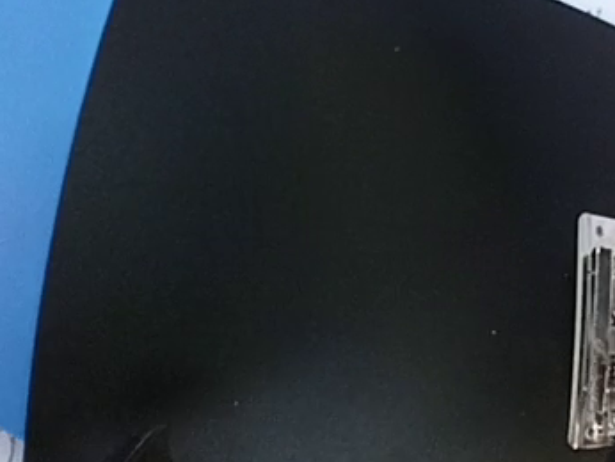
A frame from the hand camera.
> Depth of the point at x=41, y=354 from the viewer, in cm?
About 17.7 centimeters.
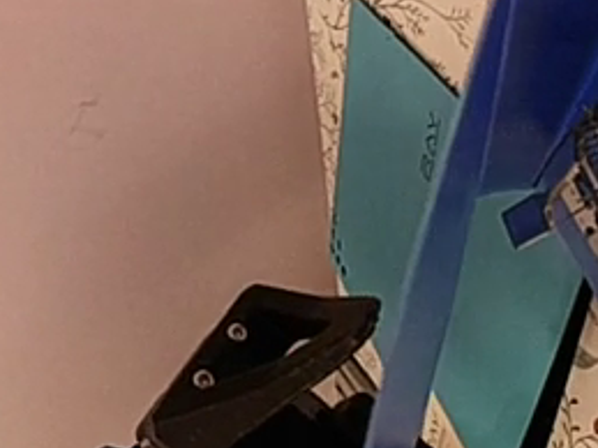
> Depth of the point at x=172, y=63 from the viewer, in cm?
About 69.9 centimeters.
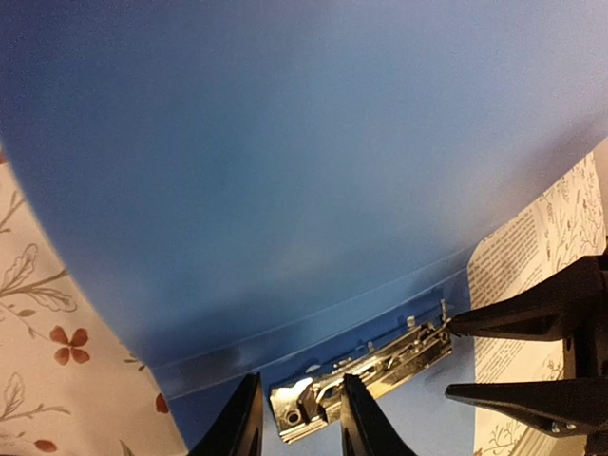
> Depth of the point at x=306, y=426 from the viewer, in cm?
About 11.1 centimeters.
